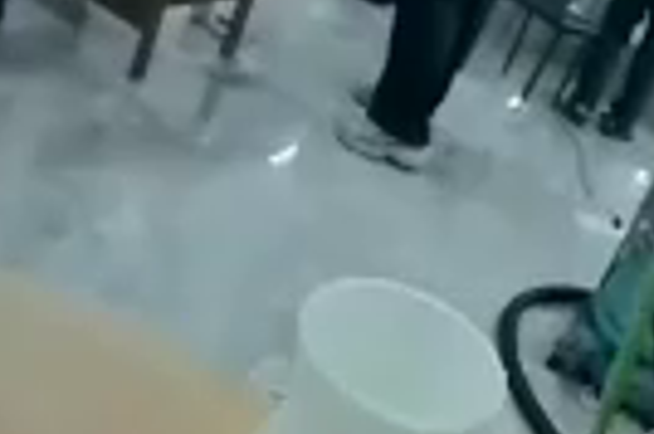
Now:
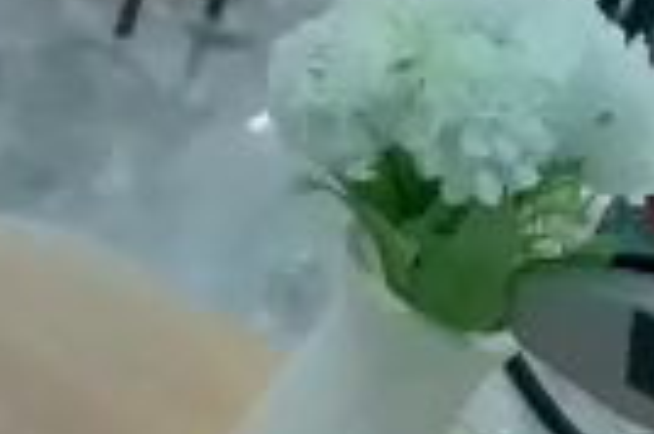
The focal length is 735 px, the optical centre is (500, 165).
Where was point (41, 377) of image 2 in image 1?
[38, 433]
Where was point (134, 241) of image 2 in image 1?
[146, 285]
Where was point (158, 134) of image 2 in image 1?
[171, 177]
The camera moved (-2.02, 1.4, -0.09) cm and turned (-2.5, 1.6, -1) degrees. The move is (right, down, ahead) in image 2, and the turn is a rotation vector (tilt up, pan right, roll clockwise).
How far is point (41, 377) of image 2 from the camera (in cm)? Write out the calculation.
Same point in image 1: (38, 433)
Lens distortion: too large to triangulate
Depth by eye ≈ 39.5 cm
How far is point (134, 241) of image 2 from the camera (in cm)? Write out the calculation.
Same point in image 1: (146, 285)
Lens distortion: too large to triangulate
Depth by eye ≈ 118.3 cm
